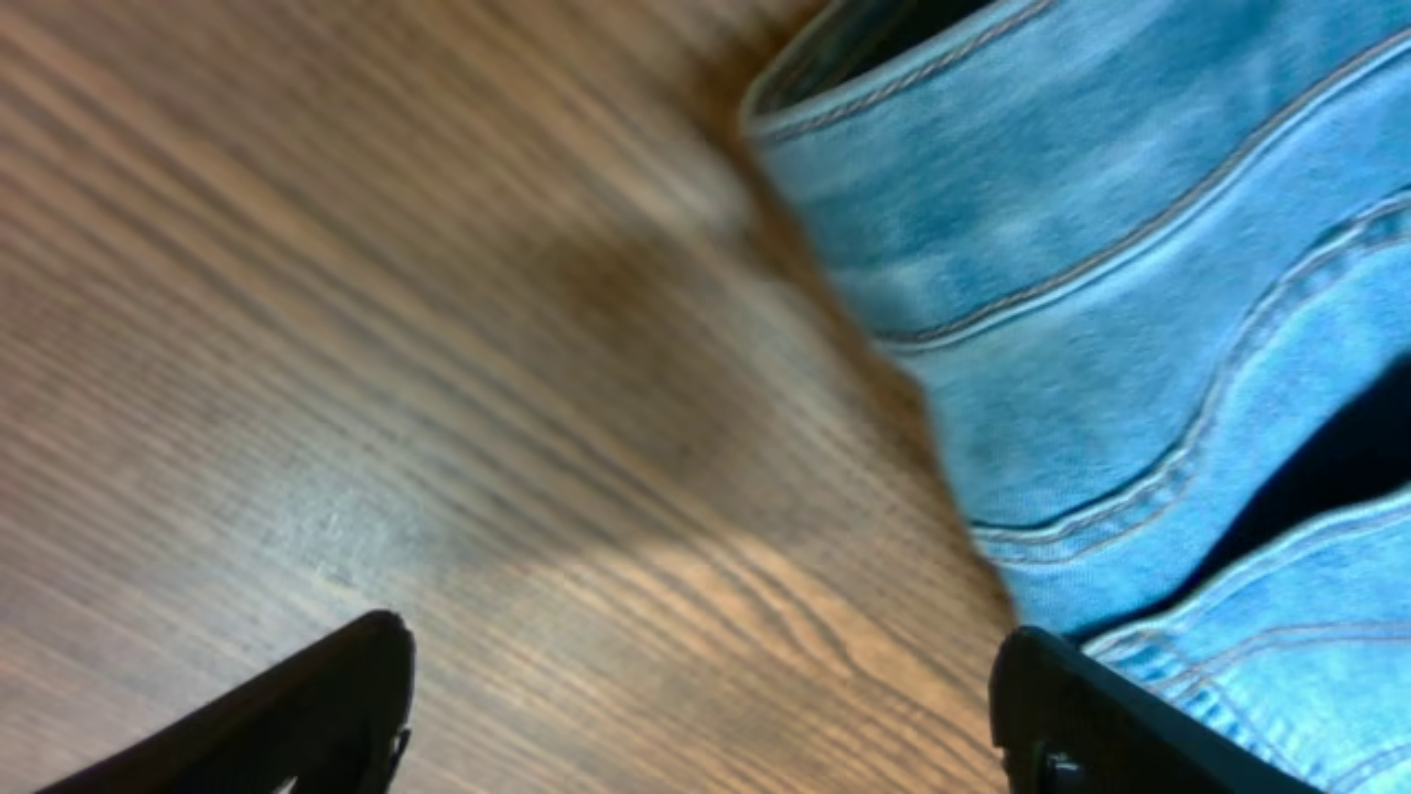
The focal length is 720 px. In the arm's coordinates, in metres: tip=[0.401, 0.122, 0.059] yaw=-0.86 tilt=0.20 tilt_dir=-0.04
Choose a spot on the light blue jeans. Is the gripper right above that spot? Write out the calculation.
Light blue jeans: pixel (1094, 177)
Going straight down, the gripper lands at: (662, 461)
Offset right in the picture ≈ 0.051 m
Offset up in the picture ≈ 0.061 m
Picture right, in the arm's axes = (cos(yaw), sin(yaw)) = (cos(-0.86), sin(-0.86)) = (0.652, -0.758)
Picture up, in the arm's axes = (-sin(yaw), cos(yaw)) = (0.758, 0.652)
Move = offset right · picture right + offset up · picture up = 0.051 · (0.652, -0.758) + 0.061 · (0.758, 0.652) = (0.079, 0.001) m
Goal = tip + move = (0.401, 0.122) + (0.079, 0.001) = (0.480, 0.123) m
Length of the move = √(0.079² + 0.001²) = 0.079 m
Lined up (within 0.02 m)? 0.079 ≥ 0.02, so no
